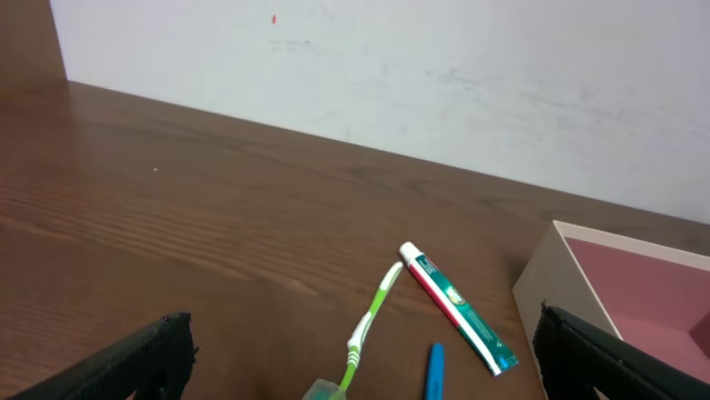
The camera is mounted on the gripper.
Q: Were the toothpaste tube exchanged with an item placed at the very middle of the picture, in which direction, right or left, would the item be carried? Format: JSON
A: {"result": "right"}
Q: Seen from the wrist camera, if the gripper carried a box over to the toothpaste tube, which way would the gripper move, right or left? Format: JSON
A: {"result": "right"}
